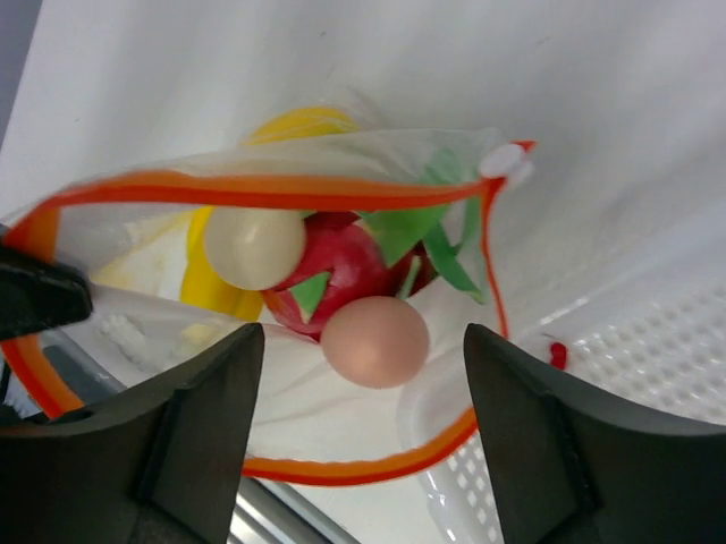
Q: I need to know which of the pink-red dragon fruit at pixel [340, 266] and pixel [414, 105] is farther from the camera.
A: Pixel [414, 105]
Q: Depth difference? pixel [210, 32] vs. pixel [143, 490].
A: Roughly 30.4 cm
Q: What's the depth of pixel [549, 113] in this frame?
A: Roughly 28.9 cm
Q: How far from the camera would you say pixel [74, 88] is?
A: Roughly 43.5 cm
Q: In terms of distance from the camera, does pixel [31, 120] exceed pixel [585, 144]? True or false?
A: True
